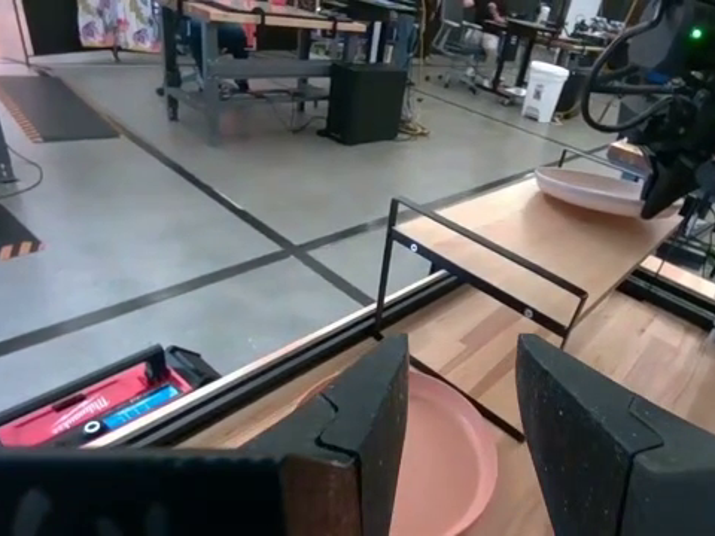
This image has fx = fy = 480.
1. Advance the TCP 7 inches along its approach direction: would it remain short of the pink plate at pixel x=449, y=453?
Yes
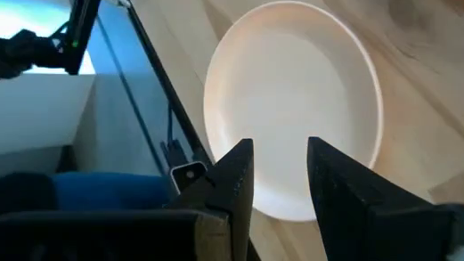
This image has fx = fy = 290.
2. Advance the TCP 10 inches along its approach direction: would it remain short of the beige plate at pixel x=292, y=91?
No
